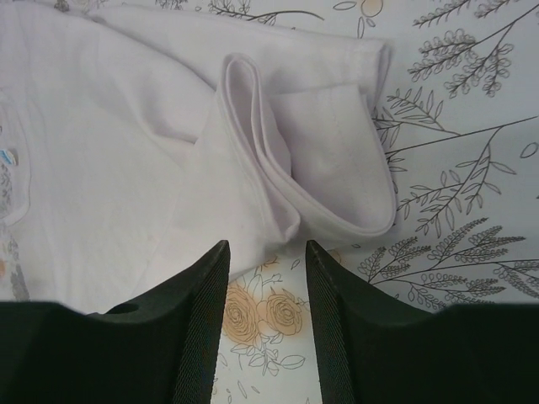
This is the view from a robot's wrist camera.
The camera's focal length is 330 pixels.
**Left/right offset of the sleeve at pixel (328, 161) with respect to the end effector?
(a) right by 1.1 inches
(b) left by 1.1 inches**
(a)

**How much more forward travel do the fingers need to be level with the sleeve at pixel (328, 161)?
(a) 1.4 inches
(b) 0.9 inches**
(a)

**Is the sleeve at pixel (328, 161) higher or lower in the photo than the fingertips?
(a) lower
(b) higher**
(b)

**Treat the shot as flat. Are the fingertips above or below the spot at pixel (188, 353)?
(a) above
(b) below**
(a)

